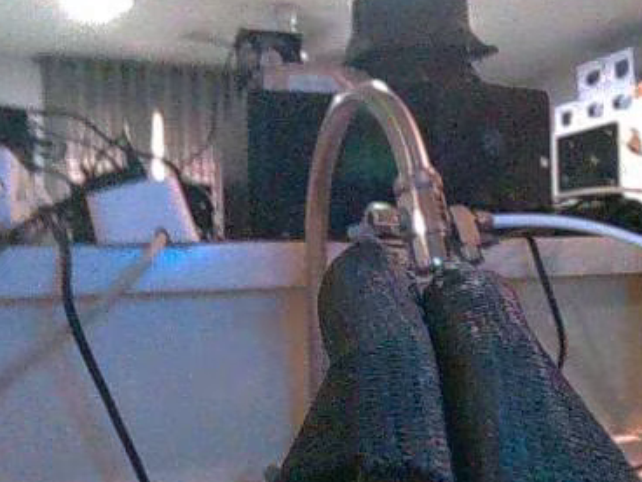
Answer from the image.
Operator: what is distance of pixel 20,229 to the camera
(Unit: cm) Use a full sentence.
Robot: Relative to the camera, pixel 20,229 sits at a depth of 49.1 centimeters.
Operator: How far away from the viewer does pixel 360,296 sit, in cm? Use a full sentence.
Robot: In this image, the depth of pixel 360,296 is roughly 8.4 centimeters.
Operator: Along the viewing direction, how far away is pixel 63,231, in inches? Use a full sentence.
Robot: Measured from the camera, pixel 63,231 is 19.5 inches away.
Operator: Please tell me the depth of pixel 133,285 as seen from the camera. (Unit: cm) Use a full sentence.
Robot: In this image, the depth of pixel 133,285 is roughly 50.3 centimeters.
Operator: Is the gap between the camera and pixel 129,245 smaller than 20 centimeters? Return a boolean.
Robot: False
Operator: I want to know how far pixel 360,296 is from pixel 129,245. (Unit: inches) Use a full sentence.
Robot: From pixel 360,296 to pixel 129,245 it is 16.9 inches.
